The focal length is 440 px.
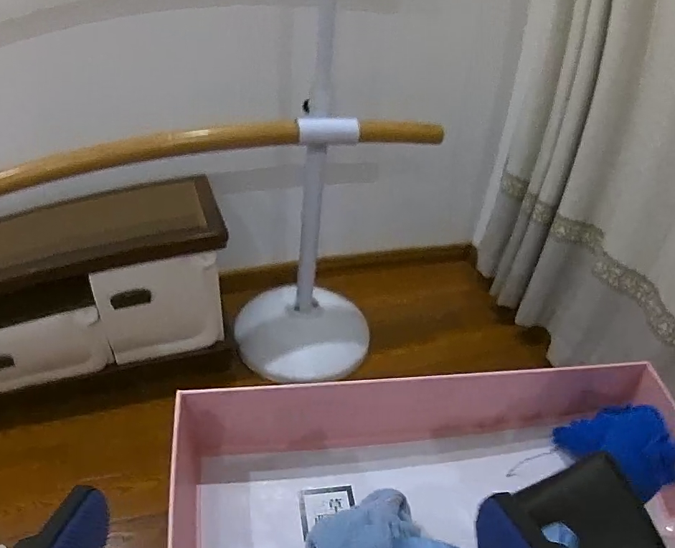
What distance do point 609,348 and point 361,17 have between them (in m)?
1.077

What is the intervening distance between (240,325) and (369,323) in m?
0.421

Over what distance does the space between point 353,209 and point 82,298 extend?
2.795 feet

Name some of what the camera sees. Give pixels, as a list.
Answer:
- pink box (181, 511)
- blue yarn tuft (626, 440)

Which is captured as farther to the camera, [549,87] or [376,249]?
[376,249]

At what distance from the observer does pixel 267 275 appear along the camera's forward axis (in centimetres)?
138.6

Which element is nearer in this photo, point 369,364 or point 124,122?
point 124,122

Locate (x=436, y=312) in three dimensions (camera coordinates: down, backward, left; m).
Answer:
(0.124, -1.526, -0.340)

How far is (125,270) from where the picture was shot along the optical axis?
0.818m

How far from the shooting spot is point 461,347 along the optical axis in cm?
140.3

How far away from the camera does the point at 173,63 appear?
0.931 meters

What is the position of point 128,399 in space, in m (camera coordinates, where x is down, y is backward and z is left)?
(0.321, -1.083, 0.561)

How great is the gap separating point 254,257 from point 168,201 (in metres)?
0.345

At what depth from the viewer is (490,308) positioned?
62.28 inches

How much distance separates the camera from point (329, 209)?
1372 millimetres

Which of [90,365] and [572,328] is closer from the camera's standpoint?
[90,365]

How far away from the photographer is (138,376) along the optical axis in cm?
113.6

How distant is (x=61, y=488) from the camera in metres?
0.851
